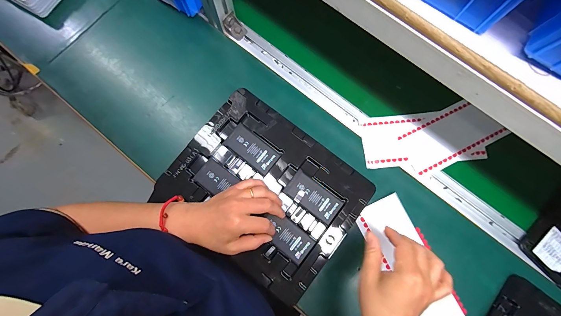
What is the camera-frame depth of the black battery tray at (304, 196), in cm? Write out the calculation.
Opposite edges: (190, 140), (336, 249)
Actual size parallel to the image plane ≈ 28.3 cm
Size in pixels = sqrt((336 - 190)^2 + (249 - 140)^2) = 182 px
Focal length ≈ 260 px
Depth = focal length * actual size / size in pixels = 260 * 28.3 / 182 = 40.4 cm
